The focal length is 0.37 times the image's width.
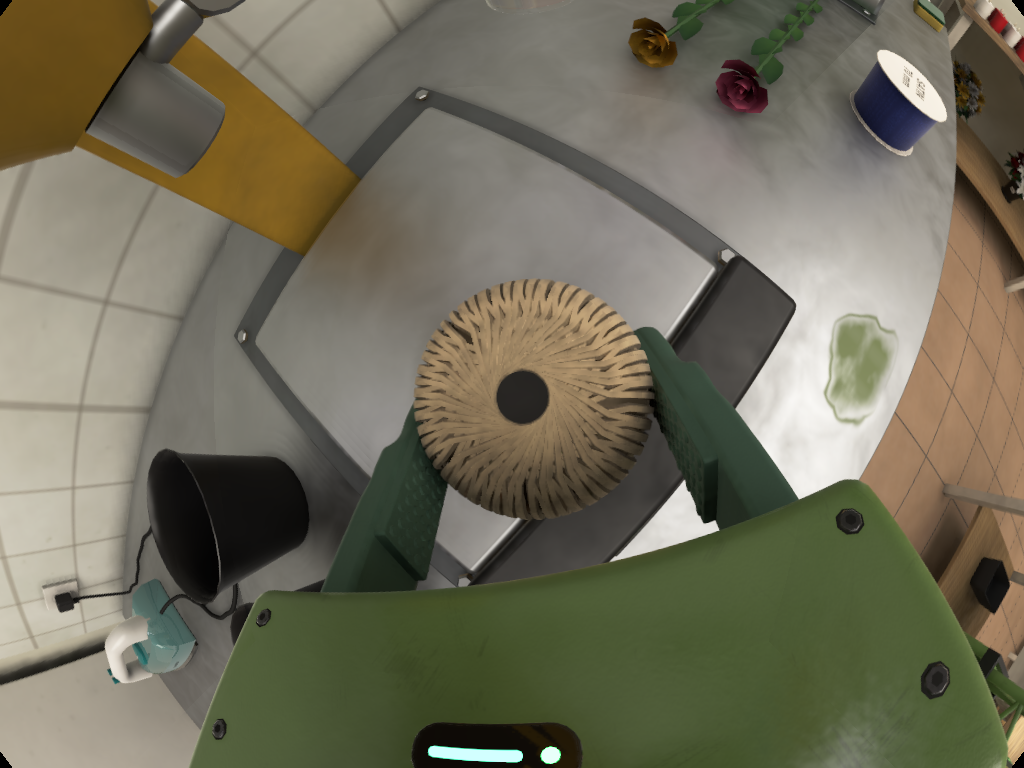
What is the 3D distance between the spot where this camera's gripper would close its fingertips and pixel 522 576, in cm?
11.9

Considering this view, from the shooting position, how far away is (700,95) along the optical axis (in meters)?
0.23

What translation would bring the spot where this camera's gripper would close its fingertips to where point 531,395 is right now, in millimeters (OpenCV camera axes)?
(-5, 5, -47)

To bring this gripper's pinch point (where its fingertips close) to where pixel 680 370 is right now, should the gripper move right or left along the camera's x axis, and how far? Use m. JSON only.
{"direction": "right", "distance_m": 0.035}

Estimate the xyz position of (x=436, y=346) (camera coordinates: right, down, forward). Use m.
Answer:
(-0.021, -0.011, 0.105)

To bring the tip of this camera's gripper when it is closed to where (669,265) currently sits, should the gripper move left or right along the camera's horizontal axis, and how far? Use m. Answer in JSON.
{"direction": "right", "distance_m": 0.079}

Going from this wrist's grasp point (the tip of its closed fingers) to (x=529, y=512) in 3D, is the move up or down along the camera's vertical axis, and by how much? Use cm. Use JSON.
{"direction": "down", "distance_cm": 4.0}

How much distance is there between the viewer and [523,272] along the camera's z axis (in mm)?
213

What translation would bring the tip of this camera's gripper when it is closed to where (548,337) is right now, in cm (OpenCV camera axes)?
(-0.1, -1.0, -4.7)

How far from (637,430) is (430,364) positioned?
0.198 feet

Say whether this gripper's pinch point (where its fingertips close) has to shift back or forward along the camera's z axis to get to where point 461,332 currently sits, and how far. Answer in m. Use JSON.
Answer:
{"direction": "back", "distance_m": 0.038}

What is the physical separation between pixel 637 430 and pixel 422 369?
0.06 m

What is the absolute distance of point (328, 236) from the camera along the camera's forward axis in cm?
24.7

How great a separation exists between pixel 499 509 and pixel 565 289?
6.4 centimetres

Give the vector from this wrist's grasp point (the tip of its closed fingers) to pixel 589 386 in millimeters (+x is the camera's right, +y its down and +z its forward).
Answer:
(10, 3, -51)

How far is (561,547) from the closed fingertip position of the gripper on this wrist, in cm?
10.1

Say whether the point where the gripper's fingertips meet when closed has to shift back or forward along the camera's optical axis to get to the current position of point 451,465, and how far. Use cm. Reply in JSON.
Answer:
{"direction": "back", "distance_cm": 4.4}

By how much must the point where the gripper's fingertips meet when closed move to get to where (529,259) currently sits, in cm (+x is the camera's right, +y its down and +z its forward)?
(0.0, -7.0, 6.7)

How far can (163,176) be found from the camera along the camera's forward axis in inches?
4.94

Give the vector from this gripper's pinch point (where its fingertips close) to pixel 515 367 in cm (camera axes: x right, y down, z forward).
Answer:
(-0.9, -0.2, -4.6)
